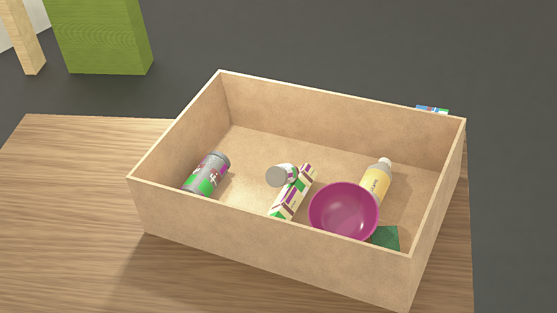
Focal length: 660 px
Prompt: depth from camera for the bottle at (281, 175)
Round it. Answer in a sentence.
Response: Relative to the camera, the bottle at (281, 175) sits at a depth of 1.4 metres.

Prompt: How far is the bowl at (344, 210) from where the picture was taken? Round it. Answer in a sentence.
Response: The bowl at (344, 210) lies at roughly 1.4 metres from the camera.

Prompt: The jar at (207, 174): less than 1 metre from camera?
Response: Nope

Prompt: Please tell me the depth of the box at (293, 194) as seen from the camera. Round it. Answer in a sentence.
Response: From the lens, the box at (293, 194) is about 1.4 metres away.

Prompt: Depth comparison between the spot at pixel (300, 272) and the spot at pixel (288, 107): which is farther? Answer in a sentence.
Response: Of the spot at pixel (300, 272) and the spot at pixel (288, 107), the more remote from the camera is the spot at pixel (288, 107).

Prompt: How much greater is the camera distance to the spot at pixel (182, 107) than to the spot at pixel (365, 182)? Round it. Answer in a sentence.
Response: The depth of the spot at pixel (182, 107) exceeds that of the spot at pixel (365, 182) by 1.5 metres.

